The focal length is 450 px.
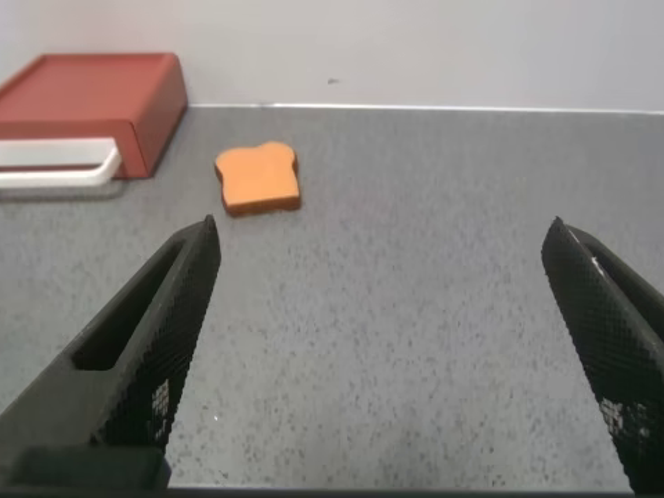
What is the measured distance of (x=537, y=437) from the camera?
30.3cm

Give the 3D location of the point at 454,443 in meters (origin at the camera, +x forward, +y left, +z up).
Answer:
(0.303, -0.084, -0.133)

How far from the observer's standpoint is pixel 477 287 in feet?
1.35

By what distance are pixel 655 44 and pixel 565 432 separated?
60.6 centimetres

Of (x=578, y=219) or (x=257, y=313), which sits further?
(x=578, y=219)

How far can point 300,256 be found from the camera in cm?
44.6

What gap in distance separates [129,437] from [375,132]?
59.8 centimetres

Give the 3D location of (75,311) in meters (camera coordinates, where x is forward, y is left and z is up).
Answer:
(0.398, 0.224, -0.055)

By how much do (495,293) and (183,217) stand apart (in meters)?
0.33

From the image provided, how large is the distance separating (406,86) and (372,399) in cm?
50.3

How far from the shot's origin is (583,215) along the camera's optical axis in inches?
19.26

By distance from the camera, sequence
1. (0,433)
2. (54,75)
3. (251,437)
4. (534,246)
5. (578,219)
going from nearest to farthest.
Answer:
1. (0,433)
2. (251,437)
3. (534,246)
4. (578,219)
5. (54,75)

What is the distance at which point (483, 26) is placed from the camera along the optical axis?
2.027 feet

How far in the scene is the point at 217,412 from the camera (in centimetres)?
32.5

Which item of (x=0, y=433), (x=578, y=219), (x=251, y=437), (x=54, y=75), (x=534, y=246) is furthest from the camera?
(x=54, y=75)

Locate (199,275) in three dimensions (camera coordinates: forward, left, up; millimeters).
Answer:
(116, 34, -7)

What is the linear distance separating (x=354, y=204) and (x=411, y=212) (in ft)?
0.21

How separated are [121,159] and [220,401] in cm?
32.6

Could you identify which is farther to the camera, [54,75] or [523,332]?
[54,75]

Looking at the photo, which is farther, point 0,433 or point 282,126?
point 282,126

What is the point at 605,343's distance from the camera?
9.3 cm

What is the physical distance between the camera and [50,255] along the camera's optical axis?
45.4cm

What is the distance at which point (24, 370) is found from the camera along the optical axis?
356 millimetres
